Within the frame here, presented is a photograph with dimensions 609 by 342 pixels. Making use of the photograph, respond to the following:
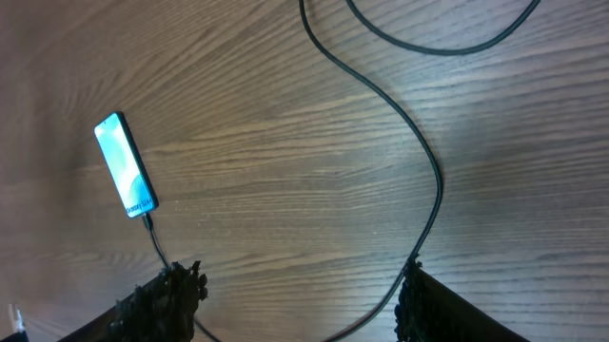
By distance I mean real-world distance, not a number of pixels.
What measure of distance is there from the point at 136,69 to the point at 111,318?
17.85 inches

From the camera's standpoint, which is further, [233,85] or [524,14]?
[233,85]

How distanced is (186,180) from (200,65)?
0.157 metres

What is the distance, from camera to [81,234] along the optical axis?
1.924 ft

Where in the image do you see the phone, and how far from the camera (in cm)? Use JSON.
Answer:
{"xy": [126, 166], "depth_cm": 46.9}

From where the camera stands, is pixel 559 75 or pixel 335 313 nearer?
pixel 559 75

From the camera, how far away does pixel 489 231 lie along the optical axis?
0.899ft

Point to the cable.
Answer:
(440, 181)

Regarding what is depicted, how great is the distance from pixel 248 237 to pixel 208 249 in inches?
3.08

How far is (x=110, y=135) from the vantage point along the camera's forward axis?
0.472 metres

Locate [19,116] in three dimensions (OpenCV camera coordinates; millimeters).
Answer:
(-558, -106, 605)

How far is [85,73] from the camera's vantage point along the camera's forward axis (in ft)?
1.601

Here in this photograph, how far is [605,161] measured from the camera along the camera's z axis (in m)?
0.230

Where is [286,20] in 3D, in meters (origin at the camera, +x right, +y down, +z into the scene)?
(-0.016, -0.156, 0.321)

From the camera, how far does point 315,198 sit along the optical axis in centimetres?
34.6

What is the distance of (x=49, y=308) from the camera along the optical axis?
2.334 feet

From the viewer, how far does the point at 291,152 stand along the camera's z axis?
1.143 feet

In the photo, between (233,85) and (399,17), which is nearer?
(399,17)

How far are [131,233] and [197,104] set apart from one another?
0.268m
